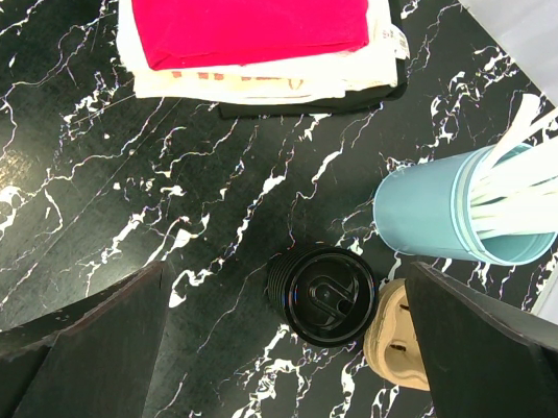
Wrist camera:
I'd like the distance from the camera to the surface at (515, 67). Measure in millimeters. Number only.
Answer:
543
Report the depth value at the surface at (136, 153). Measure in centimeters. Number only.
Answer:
40.6
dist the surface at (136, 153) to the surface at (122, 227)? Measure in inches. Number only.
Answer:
2.9
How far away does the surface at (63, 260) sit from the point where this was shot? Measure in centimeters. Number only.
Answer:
38.4
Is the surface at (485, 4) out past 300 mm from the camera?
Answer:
yes
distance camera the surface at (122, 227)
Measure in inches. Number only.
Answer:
15.7
